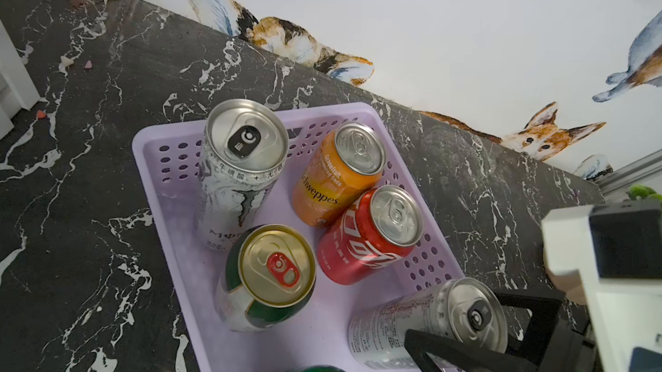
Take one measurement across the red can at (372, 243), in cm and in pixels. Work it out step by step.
True span ≈ 6.0 cm
Opposite edges: (352, 205), (385, 266)
Span in pixels = √((385 - 352)² + (266 - 205)²) = 69 px
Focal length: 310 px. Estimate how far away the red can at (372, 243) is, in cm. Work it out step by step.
Depth = focal length · true span / span in pixels = 310 · 6.0 / 69 = 27.0 cm
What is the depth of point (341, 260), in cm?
30.4
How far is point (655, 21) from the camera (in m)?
0.42
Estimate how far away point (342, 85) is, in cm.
48.8
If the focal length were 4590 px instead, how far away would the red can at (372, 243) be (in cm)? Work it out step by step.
Depth = focal length · true span / span in pixels = 4590 · 6.0 / 69 = 399.1 cm
